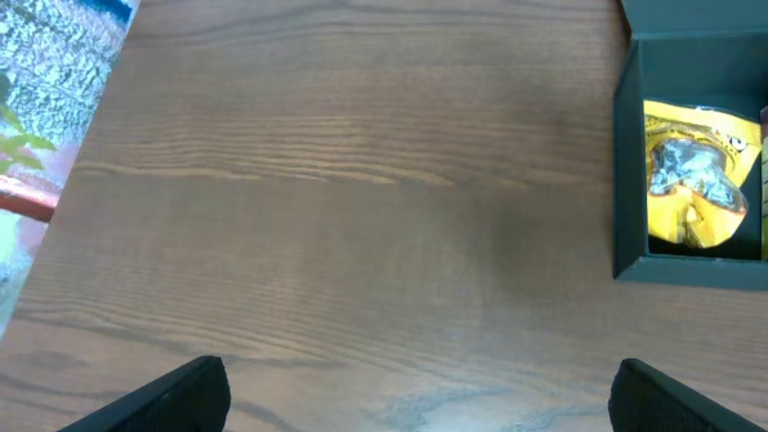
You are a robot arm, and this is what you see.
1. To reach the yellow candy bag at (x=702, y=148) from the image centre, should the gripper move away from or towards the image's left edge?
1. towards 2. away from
2
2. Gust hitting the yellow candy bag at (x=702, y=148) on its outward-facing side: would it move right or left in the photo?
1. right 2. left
2
